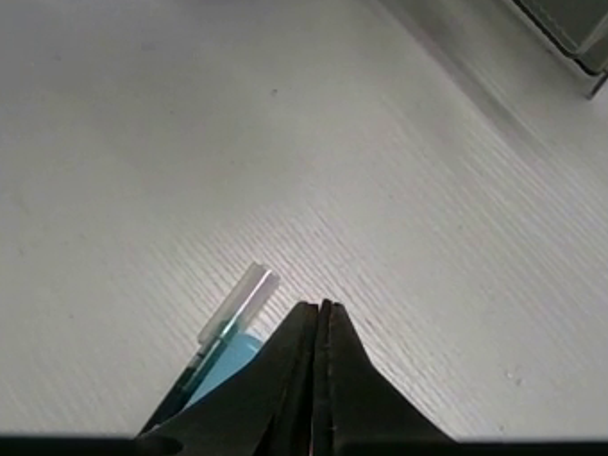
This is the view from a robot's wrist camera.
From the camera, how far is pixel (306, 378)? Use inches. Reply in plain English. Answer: From the viewpoint of this photo, pixel (306, 378) is 4.1 in away.
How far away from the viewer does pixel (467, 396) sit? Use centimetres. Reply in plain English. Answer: In this image, the depth of pixel (467, 396) is roughly 31.3 cm.
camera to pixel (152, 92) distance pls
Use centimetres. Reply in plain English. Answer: The range from the camera to pixel (152, 92) is 35.9 cm.
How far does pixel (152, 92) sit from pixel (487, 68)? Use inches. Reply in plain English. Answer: The vector from pixel (487, 68) to pixel (152, 92) has a length of 7.1 in.
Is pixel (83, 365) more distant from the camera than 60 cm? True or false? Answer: false
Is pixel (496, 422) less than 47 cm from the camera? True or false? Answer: true
